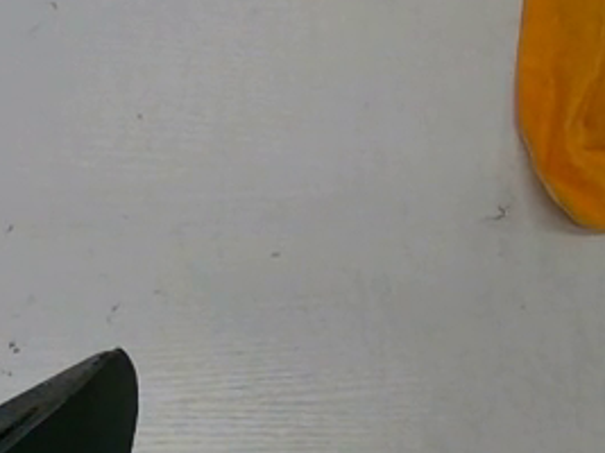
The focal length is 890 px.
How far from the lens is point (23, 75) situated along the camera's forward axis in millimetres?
407

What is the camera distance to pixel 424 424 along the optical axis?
0.365 m

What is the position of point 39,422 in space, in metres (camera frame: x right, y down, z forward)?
(-0.032, 0.024, 0.114)

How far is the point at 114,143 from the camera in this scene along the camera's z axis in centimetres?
39.9

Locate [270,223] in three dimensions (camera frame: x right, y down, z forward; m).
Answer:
(-0.013, -0.001, 0.391)

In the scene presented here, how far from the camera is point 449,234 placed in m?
0.394

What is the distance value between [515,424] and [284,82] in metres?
0.185

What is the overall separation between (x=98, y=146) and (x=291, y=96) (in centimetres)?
8.7

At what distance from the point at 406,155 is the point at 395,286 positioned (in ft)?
0.206

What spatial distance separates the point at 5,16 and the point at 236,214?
5.42 inches

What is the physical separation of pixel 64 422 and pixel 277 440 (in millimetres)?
246

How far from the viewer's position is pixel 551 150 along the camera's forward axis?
39.9cm

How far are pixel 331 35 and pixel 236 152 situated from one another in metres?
0.076

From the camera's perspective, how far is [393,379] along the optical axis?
370 millimetres

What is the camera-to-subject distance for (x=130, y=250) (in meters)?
0.382

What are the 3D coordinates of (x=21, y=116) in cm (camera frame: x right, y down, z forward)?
(-12.0, -4.7, 40.0)

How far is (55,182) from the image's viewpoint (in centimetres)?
39.1

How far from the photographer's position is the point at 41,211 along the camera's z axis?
386mm
